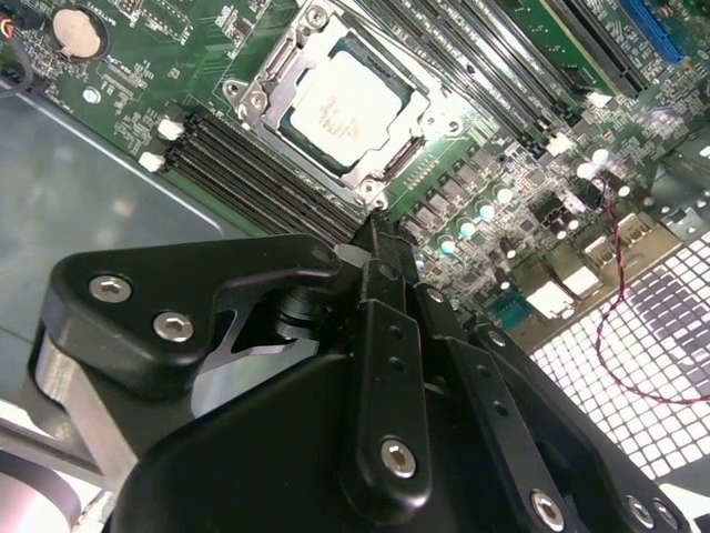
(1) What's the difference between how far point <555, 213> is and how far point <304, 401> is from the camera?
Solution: About 16.0cm further away.
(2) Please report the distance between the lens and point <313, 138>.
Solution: It's roughly 21.5cm from the lens.
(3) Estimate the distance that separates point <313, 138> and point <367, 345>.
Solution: Roughly 15.4cm in a straight line.
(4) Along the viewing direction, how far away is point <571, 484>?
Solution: Estimated at 8.6cm.
